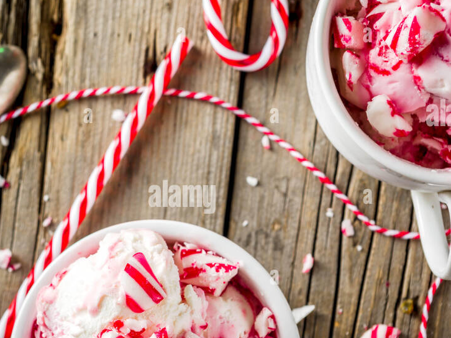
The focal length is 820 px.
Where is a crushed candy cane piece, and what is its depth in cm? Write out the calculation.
Position in the image: (203, 268)
Opposite edges: (174, 253), (229, 281)
Apparent span = sqrt((229 - 174)^2 + (281 - 253)^2) = 62 px
Actual span: about 2.0 cm
Depth = focal length * actual span / apparent span = 820 * 2.0 / 62 = 26.5 cm
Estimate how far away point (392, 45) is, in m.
0.249
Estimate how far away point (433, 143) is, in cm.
25.5
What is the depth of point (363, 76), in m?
0.258
